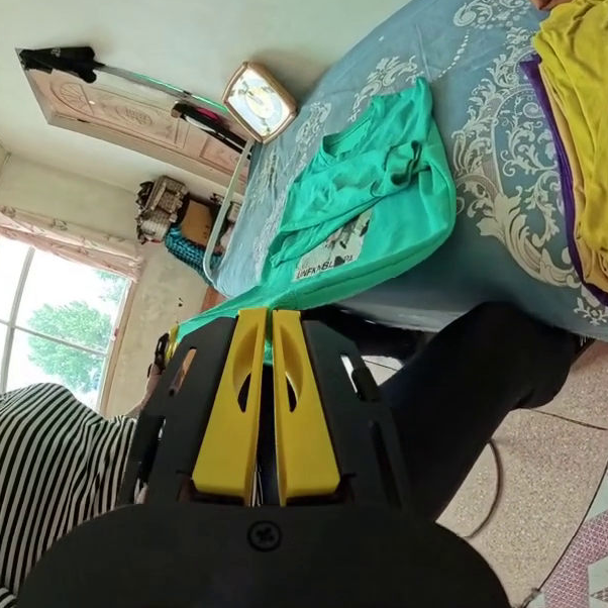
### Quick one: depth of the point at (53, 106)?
About 189.8 centimetres.

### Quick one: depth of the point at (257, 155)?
About 203.4 centimetres.

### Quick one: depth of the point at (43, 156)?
About 285.7 centimetres.

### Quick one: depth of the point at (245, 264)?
About 152.0 centimetres.

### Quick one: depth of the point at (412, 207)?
About 61.6 centimetres.

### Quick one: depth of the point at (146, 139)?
About 269.1 centimetres.

